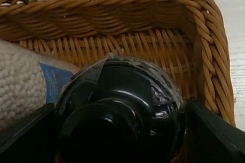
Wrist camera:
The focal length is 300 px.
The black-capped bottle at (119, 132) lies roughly 45 millimetres from the fingertips.
